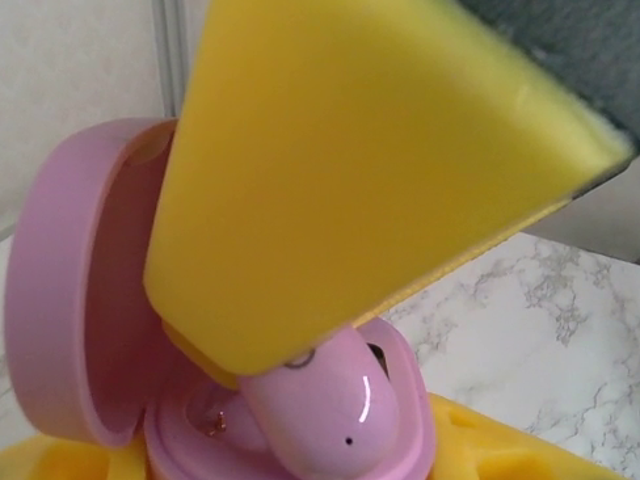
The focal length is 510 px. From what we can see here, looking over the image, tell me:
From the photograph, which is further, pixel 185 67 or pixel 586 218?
pixel 185 67

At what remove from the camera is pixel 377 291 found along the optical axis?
4.0cm

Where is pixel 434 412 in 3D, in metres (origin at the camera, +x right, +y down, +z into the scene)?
(0.017, 0.025, 0.075)

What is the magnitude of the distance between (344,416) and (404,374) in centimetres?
2.9

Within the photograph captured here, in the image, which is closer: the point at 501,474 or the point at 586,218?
the point at 501,474

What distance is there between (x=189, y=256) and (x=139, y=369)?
0.037 m

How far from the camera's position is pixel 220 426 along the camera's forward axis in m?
0.061

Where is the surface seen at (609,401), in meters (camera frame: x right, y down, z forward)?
(0.256, 0.144, 0.461)

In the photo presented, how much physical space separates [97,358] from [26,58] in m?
0.637

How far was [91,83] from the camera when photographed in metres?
0.679

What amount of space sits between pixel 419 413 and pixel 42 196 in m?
0.053

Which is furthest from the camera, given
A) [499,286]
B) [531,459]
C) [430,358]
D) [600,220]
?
[600,220]

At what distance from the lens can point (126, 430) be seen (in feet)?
0.195

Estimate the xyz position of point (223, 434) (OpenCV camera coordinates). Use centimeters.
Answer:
(-1.2, 2.4, 6.0)

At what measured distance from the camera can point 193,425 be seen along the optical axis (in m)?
0.061

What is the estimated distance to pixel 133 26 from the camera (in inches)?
28.53

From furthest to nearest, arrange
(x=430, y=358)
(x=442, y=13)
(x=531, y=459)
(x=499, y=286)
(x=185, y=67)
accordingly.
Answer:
(x=185, y=67) > (x=499, y=286) > (x=430, y=358) > (x=531, y=459) > (x=442, y=13)

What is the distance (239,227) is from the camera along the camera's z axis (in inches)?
1.67

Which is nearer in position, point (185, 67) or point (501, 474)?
point (501, 474)

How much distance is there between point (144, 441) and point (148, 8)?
0.803m

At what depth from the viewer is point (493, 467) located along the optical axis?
0.066 m

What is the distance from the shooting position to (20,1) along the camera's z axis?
55.0 centimetres

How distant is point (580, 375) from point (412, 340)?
155mm
